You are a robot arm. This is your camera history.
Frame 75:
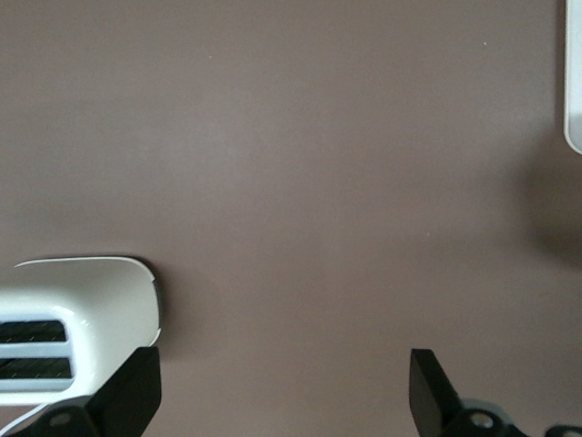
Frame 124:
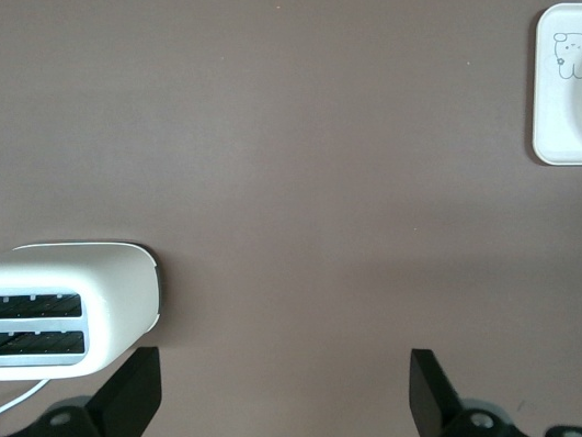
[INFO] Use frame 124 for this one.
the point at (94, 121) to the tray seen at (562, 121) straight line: 0.66 metres.
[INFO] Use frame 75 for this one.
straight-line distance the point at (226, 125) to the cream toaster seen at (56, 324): 0.31 metres.
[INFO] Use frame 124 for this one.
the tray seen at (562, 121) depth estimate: 0.58 metres.
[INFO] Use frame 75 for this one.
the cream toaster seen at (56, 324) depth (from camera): 0.50 metres.
